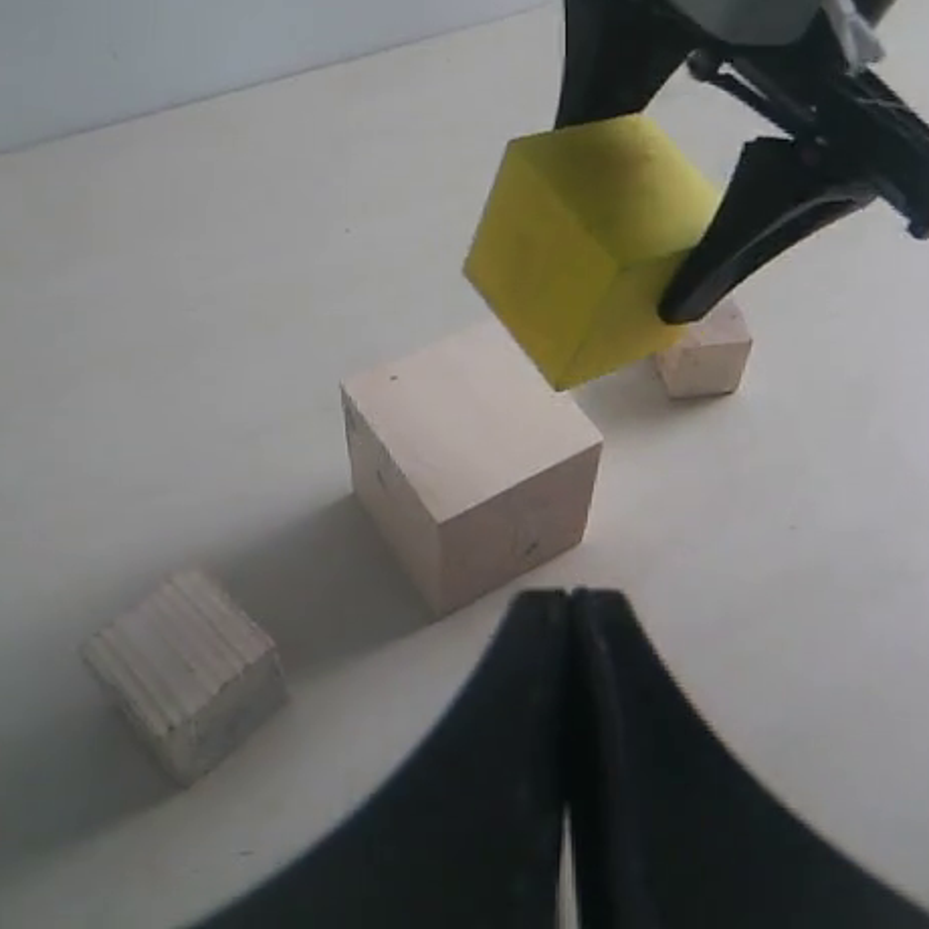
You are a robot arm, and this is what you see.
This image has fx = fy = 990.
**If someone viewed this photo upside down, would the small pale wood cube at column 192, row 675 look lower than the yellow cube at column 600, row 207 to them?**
no

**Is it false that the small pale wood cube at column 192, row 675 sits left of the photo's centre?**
no

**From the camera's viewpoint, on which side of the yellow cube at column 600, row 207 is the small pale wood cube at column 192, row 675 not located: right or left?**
right

